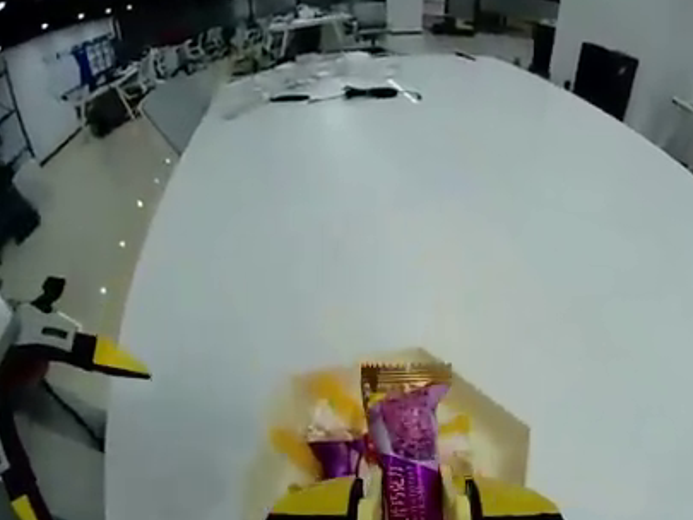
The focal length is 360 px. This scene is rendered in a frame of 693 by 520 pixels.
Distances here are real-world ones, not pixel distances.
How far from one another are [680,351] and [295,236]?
0.502m

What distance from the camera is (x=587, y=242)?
0.416m

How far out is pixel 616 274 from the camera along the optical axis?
36.6 cm

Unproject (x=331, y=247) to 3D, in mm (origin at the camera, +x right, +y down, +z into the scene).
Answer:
(-19, -16, 453)

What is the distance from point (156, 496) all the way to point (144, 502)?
1.6 centimetres

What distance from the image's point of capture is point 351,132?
0.723 metres

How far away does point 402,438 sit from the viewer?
127 millimetres

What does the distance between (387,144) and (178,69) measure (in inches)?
239.17

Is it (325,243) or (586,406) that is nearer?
(586,406)

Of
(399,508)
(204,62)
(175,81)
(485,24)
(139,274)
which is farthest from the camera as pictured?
(204,62)

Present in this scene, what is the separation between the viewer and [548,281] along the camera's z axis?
37.0cm

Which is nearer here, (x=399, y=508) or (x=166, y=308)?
(x=399, y=508)

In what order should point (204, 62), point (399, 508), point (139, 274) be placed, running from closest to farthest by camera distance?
point (399, 508)
point (139, 274)
point (204, 62)

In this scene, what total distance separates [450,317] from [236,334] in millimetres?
225

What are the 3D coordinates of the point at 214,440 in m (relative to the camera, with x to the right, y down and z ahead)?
(-0.127, 0.154, 0.284)

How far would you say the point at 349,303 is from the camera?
38.0cm

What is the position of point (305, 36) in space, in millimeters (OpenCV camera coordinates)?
(-740, -3223, 4489)

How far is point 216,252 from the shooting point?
480 millimetres

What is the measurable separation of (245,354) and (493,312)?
259 millimetres

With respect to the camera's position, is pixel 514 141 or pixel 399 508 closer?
pixel 399 508

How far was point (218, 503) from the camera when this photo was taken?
0.786 ft

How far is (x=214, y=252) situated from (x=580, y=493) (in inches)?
19.78

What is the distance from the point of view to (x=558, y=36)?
7.299 ft
